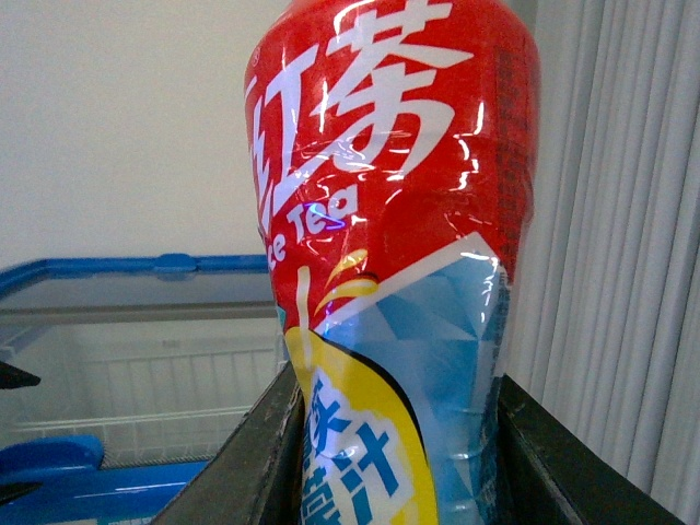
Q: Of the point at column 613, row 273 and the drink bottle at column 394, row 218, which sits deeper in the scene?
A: The point at column 613, row 273 is farther.
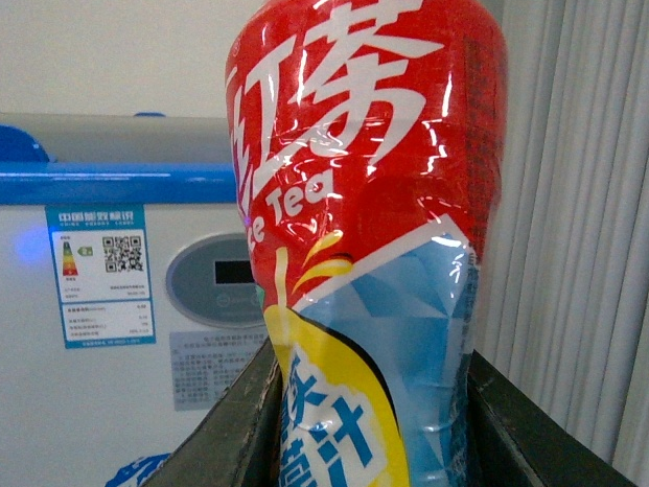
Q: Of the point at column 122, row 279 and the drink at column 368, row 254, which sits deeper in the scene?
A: The point at column 122, row 279 is farther.
